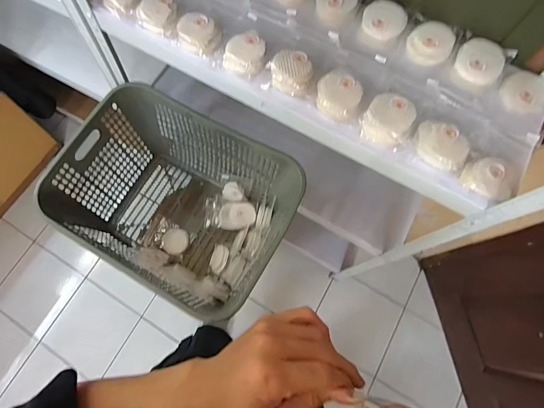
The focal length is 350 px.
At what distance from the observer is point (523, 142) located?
0.66 m

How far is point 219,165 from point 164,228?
27.4 cm

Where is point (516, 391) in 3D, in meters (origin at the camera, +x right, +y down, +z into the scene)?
(0.757, 0.586, 1.262)

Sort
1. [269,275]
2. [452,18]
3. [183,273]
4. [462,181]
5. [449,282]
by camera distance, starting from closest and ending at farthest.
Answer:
[462,181] < [452,18] < [183,273] < [449,282] < [269,275]

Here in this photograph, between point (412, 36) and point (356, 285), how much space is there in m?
1.09

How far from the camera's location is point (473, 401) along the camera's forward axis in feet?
4.76

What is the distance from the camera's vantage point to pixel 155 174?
1.16 m

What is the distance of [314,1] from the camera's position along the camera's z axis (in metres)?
0.71

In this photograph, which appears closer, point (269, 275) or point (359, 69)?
point (359, 69)

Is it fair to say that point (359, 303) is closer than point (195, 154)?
No

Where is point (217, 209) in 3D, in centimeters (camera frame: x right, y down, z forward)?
(-17.9, 1.4, 111.1)

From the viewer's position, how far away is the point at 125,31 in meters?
0.69

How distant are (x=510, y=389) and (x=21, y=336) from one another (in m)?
1.93

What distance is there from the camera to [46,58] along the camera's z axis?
1.27 m

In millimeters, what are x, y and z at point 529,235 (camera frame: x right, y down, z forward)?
(687, 80, 1066)

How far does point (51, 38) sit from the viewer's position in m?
1.24

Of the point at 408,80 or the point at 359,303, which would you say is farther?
the point at 359,303

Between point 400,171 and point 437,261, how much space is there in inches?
39.69

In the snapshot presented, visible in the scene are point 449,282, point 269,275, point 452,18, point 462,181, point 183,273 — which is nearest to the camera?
point 462,181

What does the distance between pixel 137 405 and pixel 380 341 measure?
139.5 cm

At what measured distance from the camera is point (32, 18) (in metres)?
1.17

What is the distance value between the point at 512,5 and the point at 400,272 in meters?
1.12

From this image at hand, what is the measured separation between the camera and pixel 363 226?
1.07 metres
